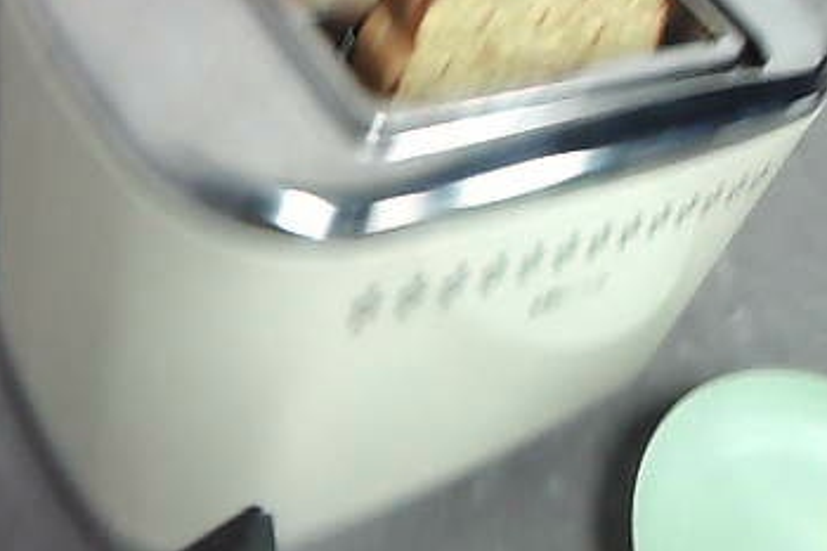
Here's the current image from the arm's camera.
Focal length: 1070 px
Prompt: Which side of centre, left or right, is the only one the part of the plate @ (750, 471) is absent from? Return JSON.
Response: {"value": "left"}

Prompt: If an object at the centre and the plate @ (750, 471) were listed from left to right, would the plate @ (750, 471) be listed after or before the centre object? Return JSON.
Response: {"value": "after"}

